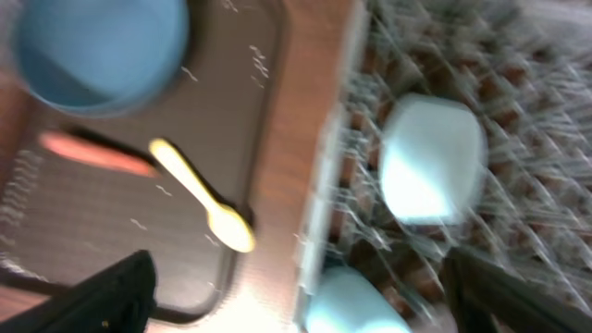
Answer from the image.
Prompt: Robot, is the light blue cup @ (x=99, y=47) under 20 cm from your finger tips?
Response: No.

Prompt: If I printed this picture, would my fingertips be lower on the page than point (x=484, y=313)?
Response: No.

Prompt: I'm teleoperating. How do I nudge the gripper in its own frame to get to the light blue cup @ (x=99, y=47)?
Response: Left by 25.0 cm, up by 5.0 cm, forward by 33.5 cm.

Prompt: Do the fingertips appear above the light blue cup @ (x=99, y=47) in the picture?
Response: No.

